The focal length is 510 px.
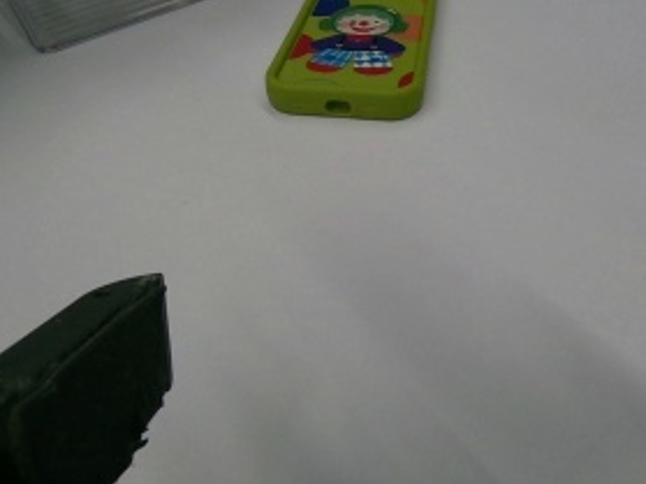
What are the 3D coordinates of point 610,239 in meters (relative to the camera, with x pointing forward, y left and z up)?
(0.174, -0.104, 0.001)

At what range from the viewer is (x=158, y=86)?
10.67 inches

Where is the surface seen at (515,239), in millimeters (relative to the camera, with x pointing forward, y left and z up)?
(179, -70, 1)

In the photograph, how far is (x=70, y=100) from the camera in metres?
0.269

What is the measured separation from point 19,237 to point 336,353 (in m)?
0.137

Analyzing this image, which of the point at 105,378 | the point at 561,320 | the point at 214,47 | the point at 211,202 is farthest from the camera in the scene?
the point at 214,47

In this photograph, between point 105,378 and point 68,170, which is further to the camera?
point 68,170

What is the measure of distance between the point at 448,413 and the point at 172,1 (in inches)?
12.39

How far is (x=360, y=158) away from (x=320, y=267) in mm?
61

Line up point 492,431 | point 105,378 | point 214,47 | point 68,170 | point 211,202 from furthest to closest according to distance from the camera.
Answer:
point 214,47
point 68,170
point 211,202
point 492,431
point 105,378

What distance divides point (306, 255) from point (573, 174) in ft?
0.372

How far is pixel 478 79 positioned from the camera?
9.86 inches

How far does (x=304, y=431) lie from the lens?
140 millimetres

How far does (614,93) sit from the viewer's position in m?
0.232

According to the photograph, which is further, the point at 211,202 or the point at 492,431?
the point at 211,202

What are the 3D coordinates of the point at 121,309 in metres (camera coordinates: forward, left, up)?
(0.077, 0.030, -0.010)

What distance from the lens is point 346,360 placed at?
6.05 inches

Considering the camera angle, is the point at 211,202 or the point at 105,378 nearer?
the point at 105,378

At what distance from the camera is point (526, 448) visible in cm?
13.0

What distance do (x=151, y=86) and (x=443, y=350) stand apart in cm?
20.8

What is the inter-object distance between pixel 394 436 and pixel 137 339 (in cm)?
8.5

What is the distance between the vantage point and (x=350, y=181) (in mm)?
207

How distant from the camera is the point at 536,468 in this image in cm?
12.6
